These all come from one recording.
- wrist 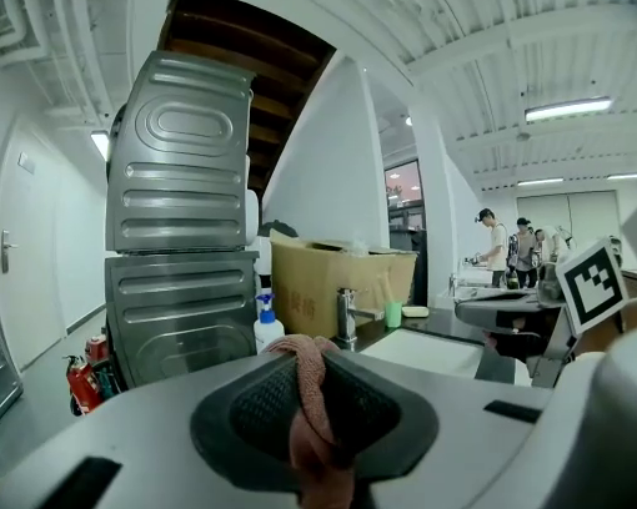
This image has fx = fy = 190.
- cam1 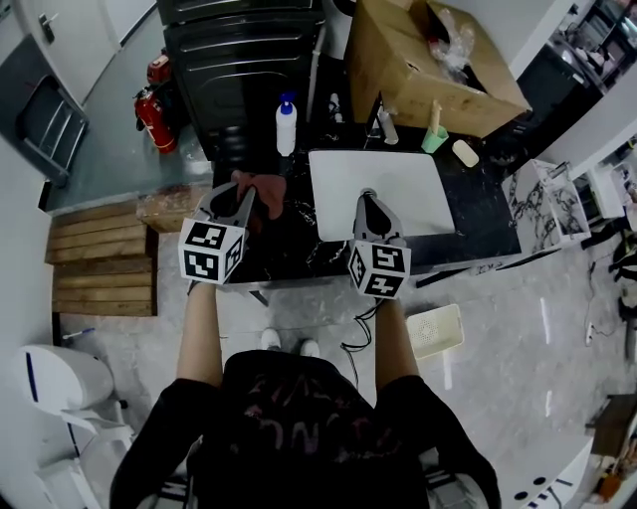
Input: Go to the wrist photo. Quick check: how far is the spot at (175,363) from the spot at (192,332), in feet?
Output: 0.4
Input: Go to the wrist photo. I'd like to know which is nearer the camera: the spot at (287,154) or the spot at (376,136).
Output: spot at (376,136)
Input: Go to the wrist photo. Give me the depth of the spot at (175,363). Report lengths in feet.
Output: 1.6
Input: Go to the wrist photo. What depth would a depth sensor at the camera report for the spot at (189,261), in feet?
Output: 1.8
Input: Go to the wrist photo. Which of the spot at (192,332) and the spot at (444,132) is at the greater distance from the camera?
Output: spot at (444,132)
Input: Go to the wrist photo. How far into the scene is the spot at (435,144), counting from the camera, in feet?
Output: 5.2
